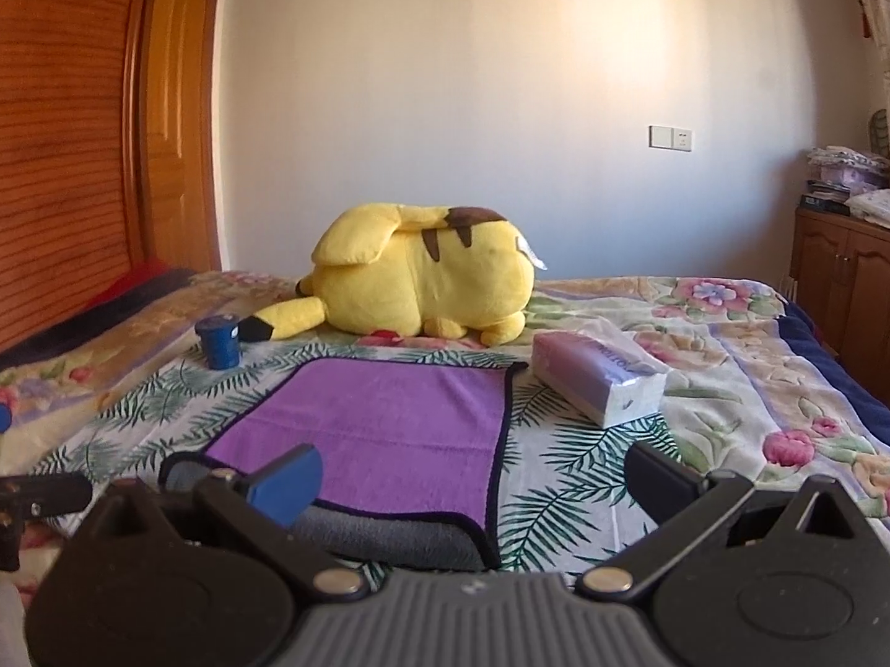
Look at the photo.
The estimated width of the tissue pack is 10.0 cm.
The camera sees the blue cup near (217, 331) at a depth of 55.8 cm.
Given the yellow plush and the tissue pack, the farther one from the lens is the yellow plush.
As the crow flies, the yellow plush near (440, 272) to the blue cup near (217, 331) is 35.8 cm.
